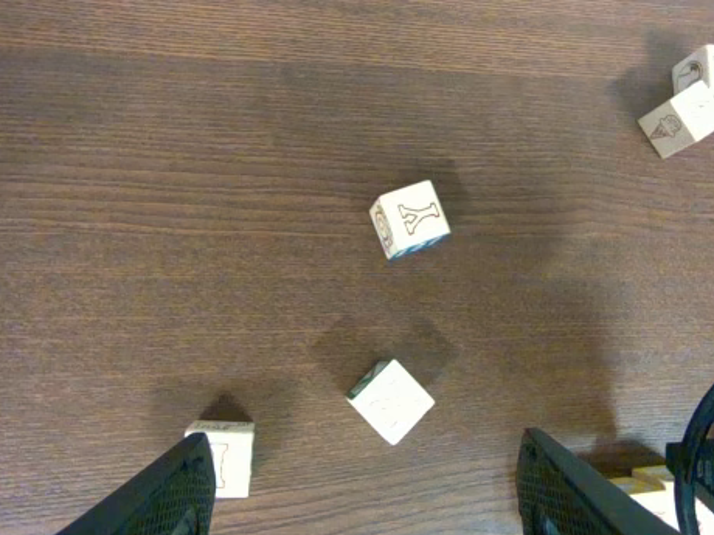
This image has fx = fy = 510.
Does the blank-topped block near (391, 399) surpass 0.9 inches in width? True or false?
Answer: true
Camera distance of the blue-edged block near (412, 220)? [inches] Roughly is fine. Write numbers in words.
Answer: ten inches
